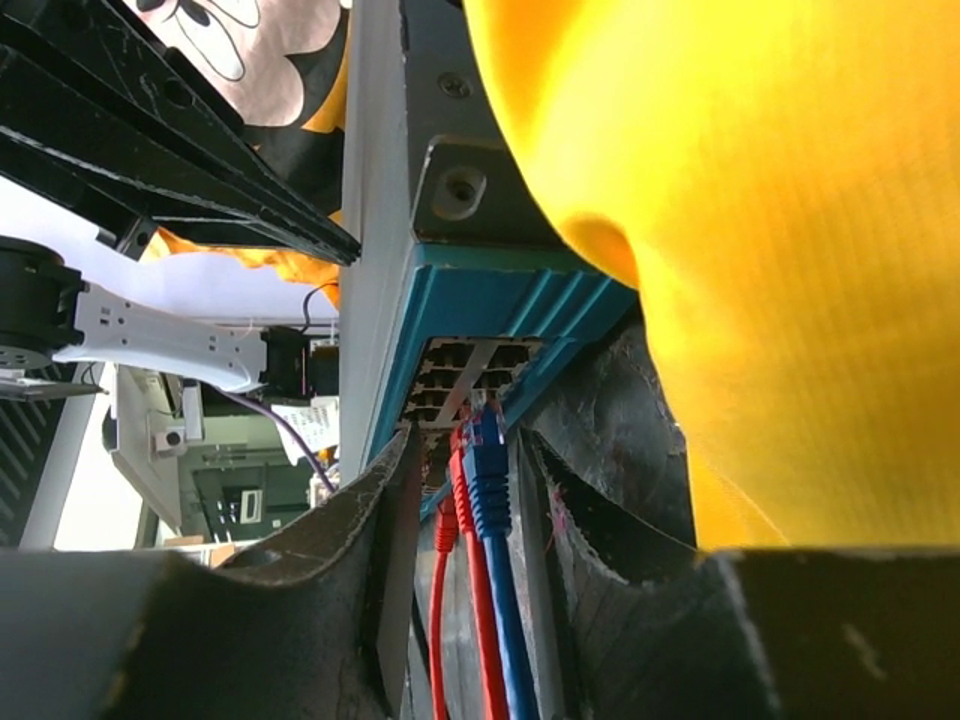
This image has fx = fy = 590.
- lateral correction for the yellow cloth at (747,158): Right
